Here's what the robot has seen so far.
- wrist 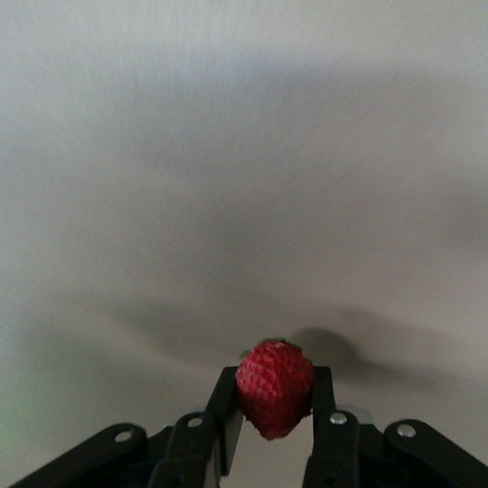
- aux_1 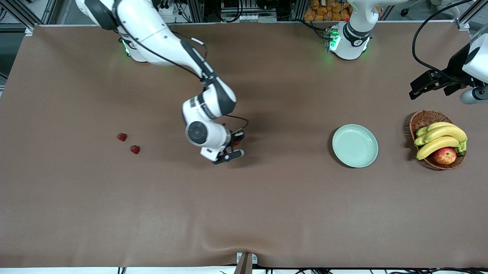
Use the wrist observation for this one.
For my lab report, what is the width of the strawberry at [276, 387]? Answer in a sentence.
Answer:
It measures about 30 mm.
